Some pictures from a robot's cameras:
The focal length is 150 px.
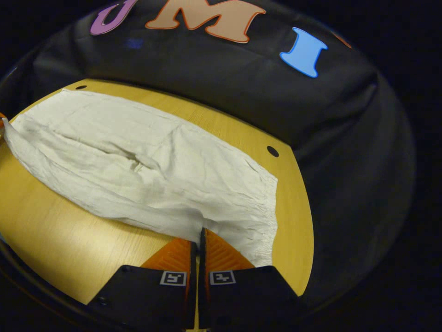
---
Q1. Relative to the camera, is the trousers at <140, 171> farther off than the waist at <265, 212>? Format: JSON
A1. {"value": false}

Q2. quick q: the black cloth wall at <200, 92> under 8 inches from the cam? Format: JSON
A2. {"value": false}

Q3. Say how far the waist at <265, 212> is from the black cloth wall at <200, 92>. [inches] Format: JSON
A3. {"value_in": 19.6}

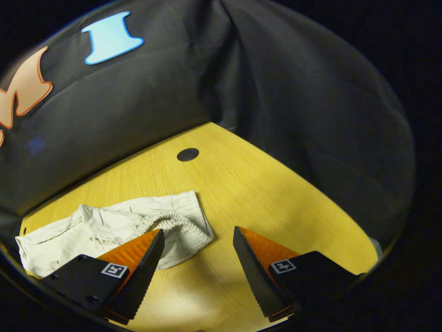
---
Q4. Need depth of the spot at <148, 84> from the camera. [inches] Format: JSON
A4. {"value_in": 12.0}

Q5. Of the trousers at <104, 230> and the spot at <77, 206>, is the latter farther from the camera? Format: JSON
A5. {"value": true}

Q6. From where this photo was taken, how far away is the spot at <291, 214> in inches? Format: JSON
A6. {"value_in": 7.9}

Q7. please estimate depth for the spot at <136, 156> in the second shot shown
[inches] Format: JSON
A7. {"value_in": 15.4}

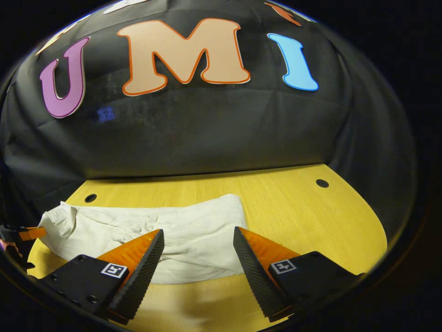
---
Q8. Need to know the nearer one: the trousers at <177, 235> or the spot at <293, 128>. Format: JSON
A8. {"value": "trousers at <177, 235>"}

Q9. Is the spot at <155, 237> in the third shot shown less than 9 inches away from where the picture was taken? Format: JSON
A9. {"value": true}

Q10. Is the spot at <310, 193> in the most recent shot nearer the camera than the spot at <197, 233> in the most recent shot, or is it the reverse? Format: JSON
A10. {"value": "spot at <197, 233> in the most recent shot"}

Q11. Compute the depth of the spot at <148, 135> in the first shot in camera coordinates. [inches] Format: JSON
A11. {"value_in": 12.4}

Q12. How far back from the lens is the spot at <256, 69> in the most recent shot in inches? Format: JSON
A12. {"value_in": 13.0}

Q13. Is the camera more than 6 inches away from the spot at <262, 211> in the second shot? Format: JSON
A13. {"value": true}

